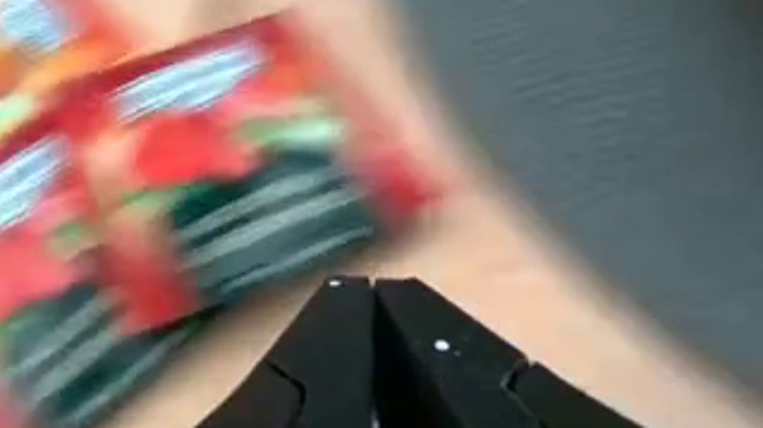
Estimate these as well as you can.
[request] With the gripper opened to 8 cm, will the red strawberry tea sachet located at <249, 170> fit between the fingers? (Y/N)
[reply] Y
